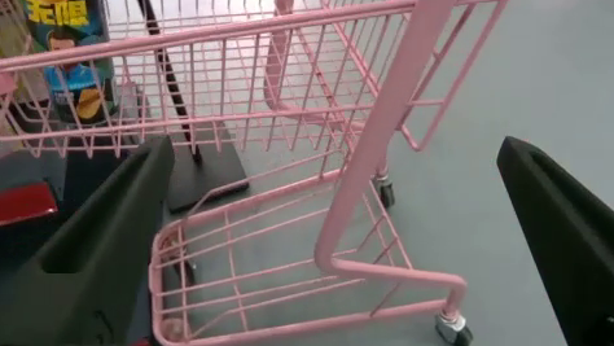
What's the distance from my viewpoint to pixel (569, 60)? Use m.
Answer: 1.558
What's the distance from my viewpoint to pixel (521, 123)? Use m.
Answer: 1.358
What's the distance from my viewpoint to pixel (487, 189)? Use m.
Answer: 1.198
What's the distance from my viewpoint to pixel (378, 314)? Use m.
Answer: 0.834
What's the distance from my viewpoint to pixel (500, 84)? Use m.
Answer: 1.473
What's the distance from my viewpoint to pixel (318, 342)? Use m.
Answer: 0.922
